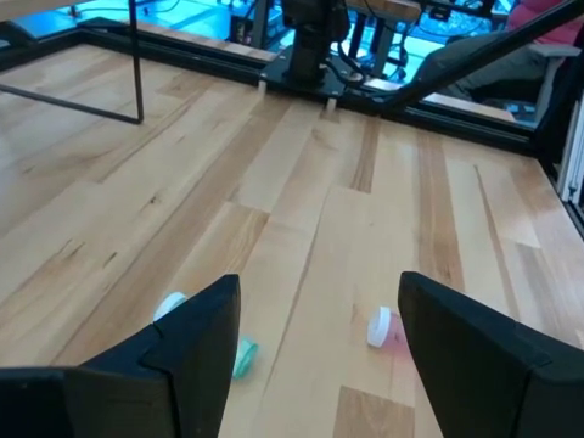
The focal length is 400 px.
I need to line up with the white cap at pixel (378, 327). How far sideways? For the white cap at pixel (378, 327): 51 millimeters to the right.
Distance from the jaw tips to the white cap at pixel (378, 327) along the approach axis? About 122 millimeters, forward only.
